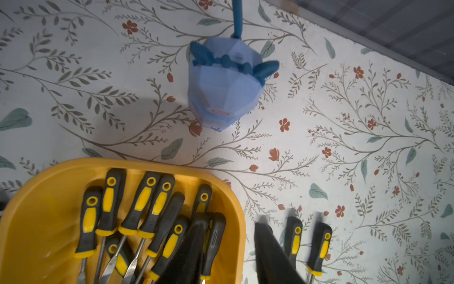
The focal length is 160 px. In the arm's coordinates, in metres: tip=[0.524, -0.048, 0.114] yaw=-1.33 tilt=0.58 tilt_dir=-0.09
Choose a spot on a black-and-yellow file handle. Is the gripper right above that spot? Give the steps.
Black-and-yellow file handle: pixel (161, 196)
Spot straight below the gripper: (211, 196)
Error right in the picture ≈ -0.052 m
Error up in the picture ≈ 0.002 m
Picture right, in the arm's axes = (cos(yaw), sin(yaw)) = (cos(-1.33), sin(-1.33)) = (0.238, -0.971)
Picture up, in the arm's axes = (-sin(yaw), cos(yaw)) = (0.971, 0.238)
Move = error right × picture right + error up × picture up = -0.052 × (0.238, -0.971) + 0.002 × (0.971, 0.238) = (-0.010, 0.051) m
Target = tip + move = (0.524, -0.048) + (-0.010, 0.051) = (0.514, 0.003) m
Length of the move = √((-0.010)² + 0.051²) = 0.052 m
Lined up (within 0.02 m)? 0.052 ≥ 0.02, so no
